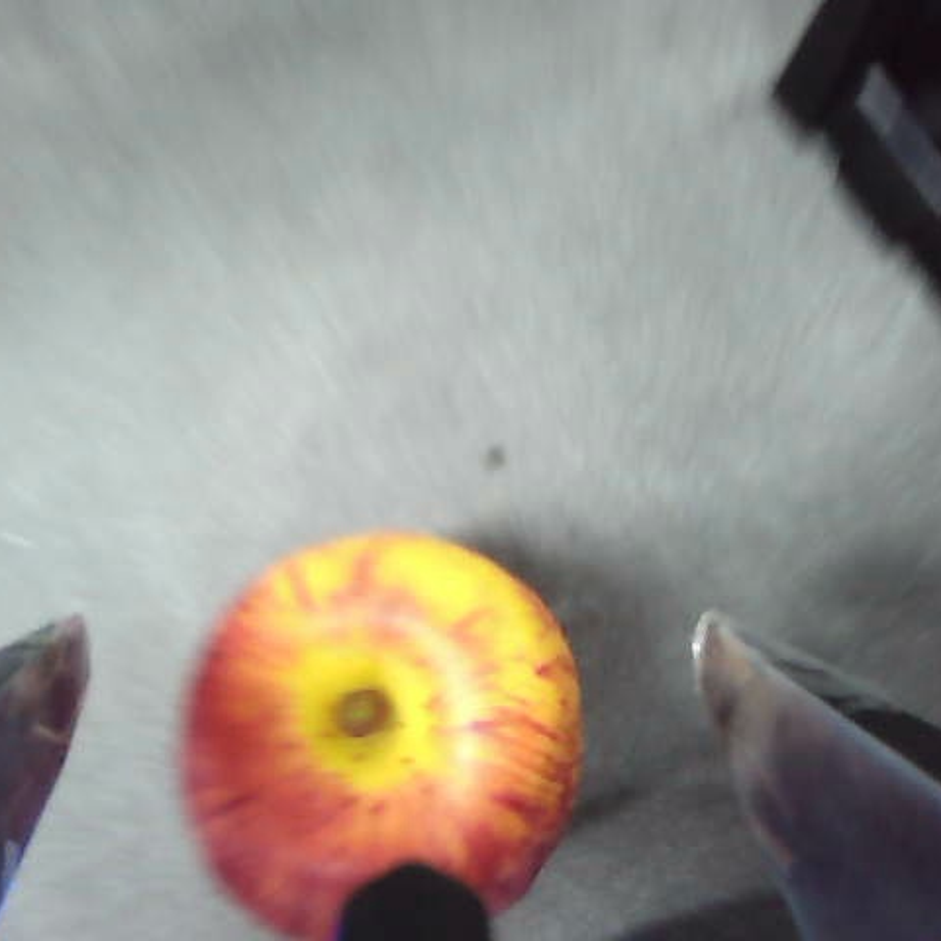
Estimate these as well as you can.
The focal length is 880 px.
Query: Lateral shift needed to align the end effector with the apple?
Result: It comes to 0.3 cm to the left.
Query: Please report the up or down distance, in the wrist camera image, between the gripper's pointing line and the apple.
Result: Shift 1.1 cm down to line up.
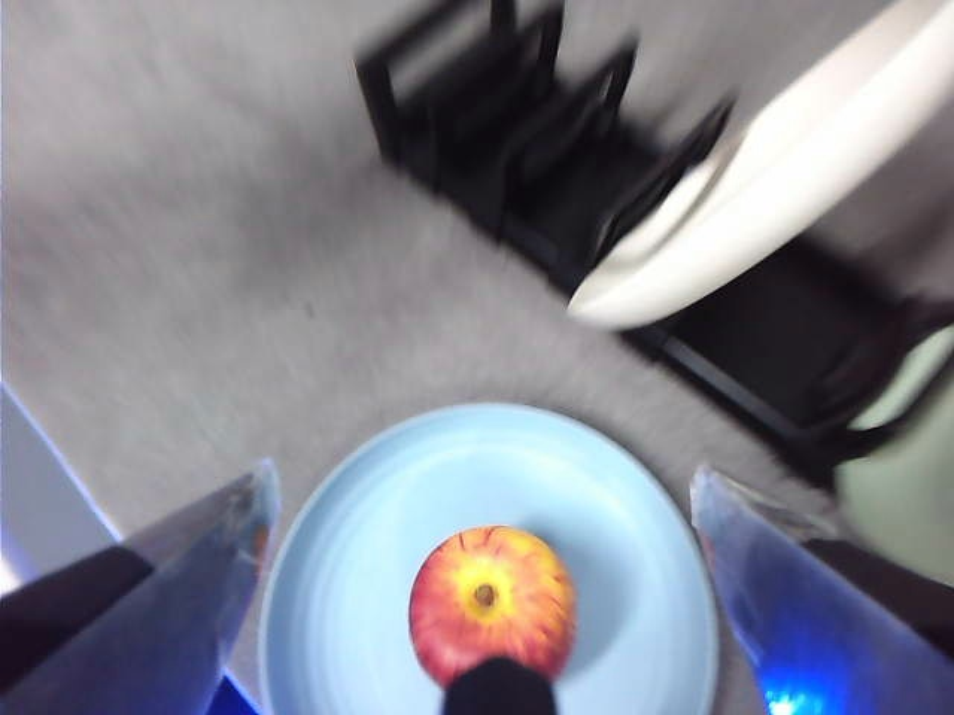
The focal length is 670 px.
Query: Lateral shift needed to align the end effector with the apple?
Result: It comes to 0.2 cm to the right.
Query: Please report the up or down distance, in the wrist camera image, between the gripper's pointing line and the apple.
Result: Shift 11.0 cm down to line up.
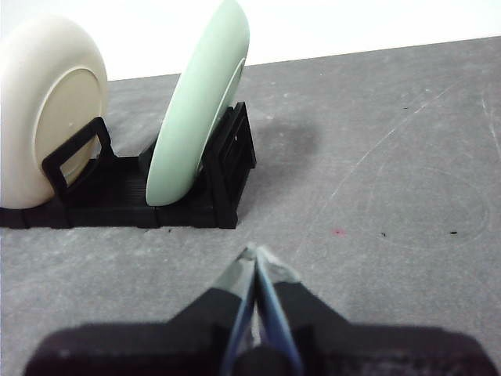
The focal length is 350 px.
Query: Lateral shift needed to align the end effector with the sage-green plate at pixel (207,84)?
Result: It comes to 3.4 cm to the left.
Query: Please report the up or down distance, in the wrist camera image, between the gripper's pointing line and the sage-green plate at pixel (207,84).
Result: Shift 5.0 cm up to line up.
